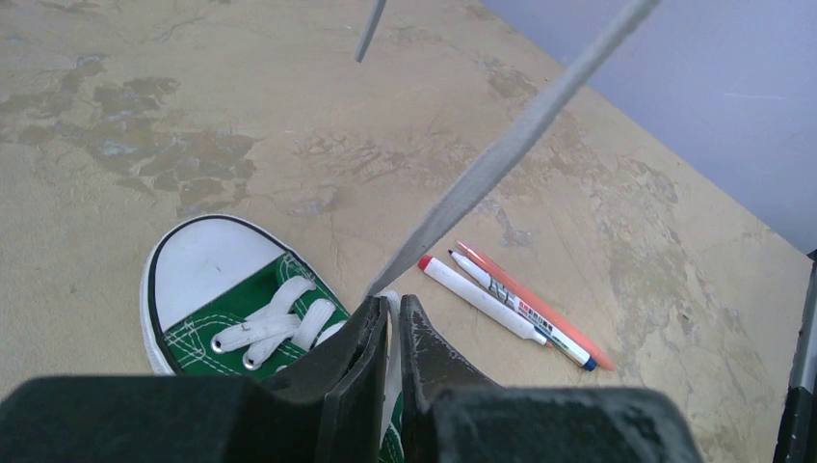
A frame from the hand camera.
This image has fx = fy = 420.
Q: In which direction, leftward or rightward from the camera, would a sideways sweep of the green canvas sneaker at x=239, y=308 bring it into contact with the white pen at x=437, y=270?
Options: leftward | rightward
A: rightward
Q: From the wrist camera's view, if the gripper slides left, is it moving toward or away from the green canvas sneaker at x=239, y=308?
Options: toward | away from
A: toward
